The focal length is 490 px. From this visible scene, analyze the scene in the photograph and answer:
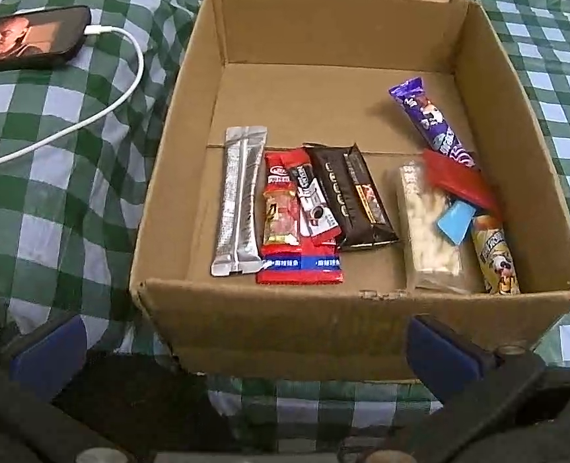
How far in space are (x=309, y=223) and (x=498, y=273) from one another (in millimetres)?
159

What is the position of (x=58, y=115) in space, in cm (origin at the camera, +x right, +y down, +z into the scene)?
(-17.3, -8.8, 34.0)

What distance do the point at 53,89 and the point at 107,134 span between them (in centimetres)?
5.9

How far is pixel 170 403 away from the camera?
14.57 inches

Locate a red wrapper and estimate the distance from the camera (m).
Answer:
(461, 180), 0.399 m

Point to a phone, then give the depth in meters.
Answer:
(1, 41), 0.353 meters

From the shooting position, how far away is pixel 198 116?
0.432 metres

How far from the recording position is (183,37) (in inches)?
21.50

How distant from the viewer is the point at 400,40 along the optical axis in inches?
19.63

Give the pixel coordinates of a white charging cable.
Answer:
[12,153]

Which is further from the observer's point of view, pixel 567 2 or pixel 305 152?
pixel 567 2

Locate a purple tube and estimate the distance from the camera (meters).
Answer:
(430,121), 0.435 meters

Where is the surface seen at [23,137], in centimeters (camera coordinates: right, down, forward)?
(-19.0, -6.7, 31.6)

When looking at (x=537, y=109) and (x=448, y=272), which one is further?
(x=537, y=109)

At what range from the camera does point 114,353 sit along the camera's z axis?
37.8 cm

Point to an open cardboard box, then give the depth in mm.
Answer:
[191,127], 411 mm

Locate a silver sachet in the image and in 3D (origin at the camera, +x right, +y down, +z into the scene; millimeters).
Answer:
(239,200), at (-39, -26, 415)

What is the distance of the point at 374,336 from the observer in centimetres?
30.4

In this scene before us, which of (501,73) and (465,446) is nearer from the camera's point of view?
(465,446)

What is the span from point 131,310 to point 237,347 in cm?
11.3

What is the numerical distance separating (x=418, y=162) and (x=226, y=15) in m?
0.253

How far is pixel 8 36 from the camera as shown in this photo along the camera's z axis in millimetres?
356

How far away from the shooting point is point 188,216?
1.290ft
